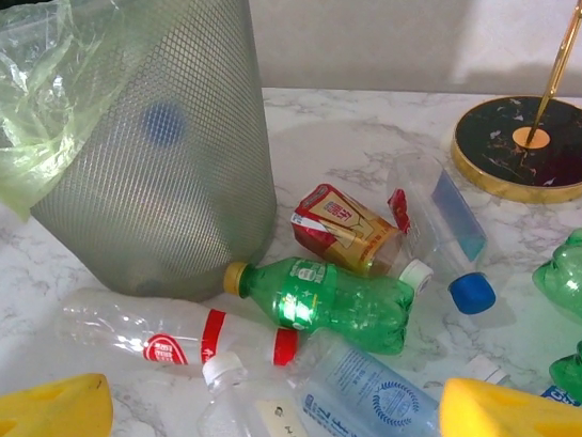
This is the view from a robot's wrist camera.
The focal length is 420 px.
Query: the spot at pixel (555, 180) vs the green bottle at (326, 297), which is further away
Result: the spot at pixel (555, 180)
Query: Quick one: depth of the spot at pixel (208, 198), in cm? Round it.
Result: 32cm
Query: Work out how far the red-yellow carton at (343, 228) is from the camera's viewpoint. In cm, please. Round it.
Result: 37cm
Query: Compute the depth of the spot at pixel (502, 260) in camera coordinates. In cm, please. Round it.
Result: 39cm
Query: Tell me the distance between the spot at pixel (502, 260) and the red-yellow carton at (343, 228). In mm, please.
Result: 154mm
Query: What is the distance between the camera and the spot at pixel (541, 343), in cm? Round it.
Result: 34cm
